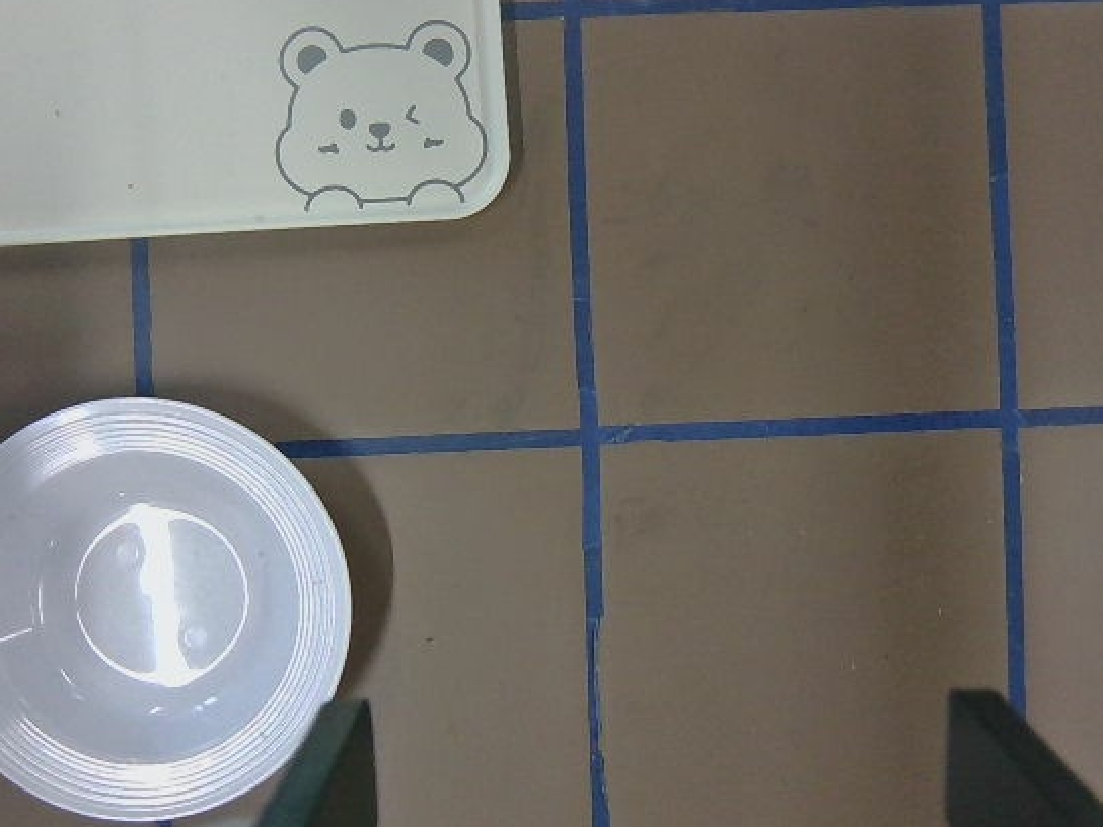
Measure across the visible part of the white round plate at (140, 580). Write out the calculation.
True size ≈ 22.4 cm
Opposite edges: (140, 400), (140, 819)
Size in the image = 819 - 400 = 419 px
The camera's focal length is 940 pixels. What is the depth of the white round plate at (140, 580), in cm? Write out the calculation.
Depth = focal length · true size / size in the image = 940 · 22.4 / 419 = 50.3 cm
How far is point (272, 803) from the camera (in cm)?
11.5
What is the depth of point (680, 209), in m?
0.53
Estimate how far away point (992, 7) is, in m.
0.53
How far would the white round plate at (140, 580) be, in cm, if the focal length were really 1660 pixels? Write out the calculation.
Depth = focal length · true size / size in the image = 1660 · 22.4 / 419 = 88.7 cm
